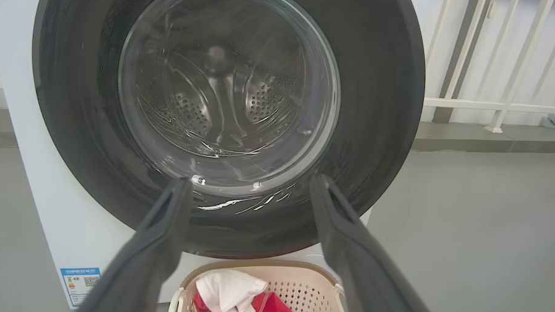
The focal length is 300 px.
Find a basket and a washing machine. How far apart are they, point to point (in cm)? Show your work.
Basket: at (306, 287), depth ≈ 61.7 cm
Washing machine: at (208, 45), depth ≈ 44.6 cm
Difference in the image plane ≈ 47.4 cm
Depth difference = 61.7 - 44.6 = 17.1 cm
Total distance = √(difference in the image plane² + depth difference²) = √(47.4² + 17.1²) = 50.4 cm
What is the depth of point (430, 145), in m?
1.59
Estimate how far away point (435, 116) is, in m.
1.88
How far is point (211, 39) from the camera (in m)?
0.44
